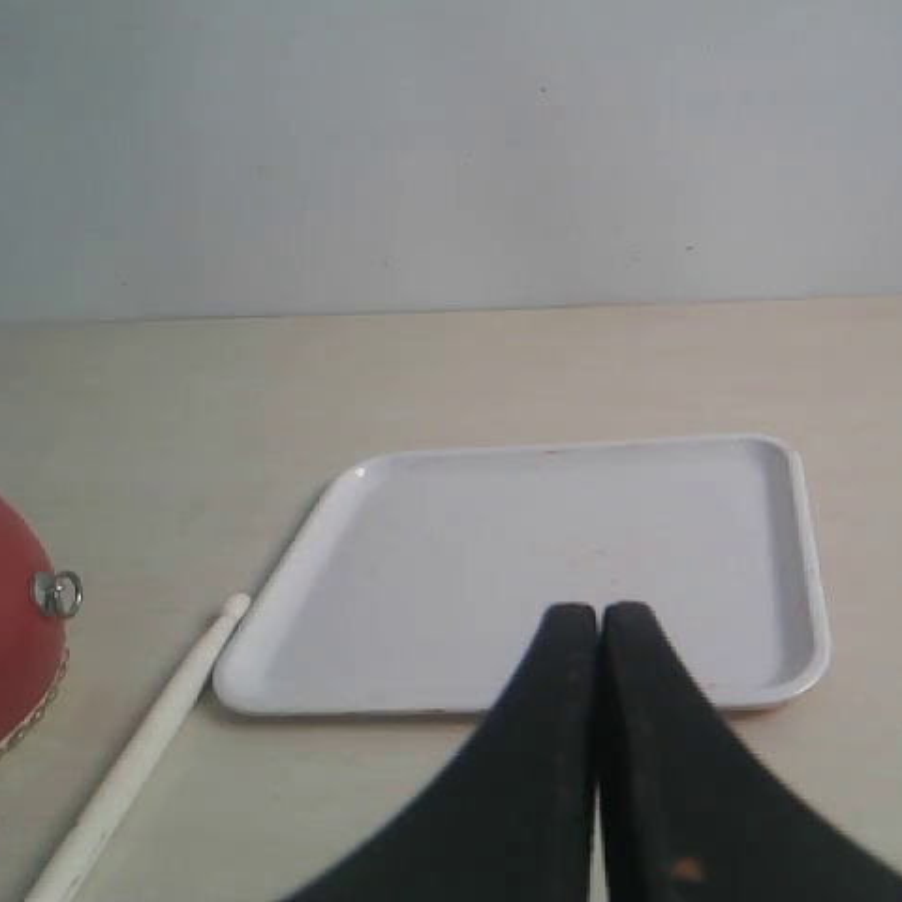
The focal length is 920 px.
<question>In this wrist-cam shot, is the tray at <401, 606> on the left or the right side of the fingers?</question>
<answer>left</answer>
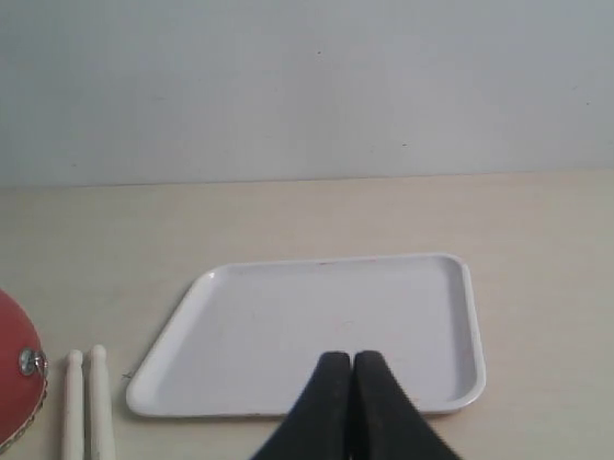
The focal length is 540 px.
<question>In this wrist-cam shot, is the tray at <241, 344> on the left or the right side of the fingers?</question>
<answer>left</answer>
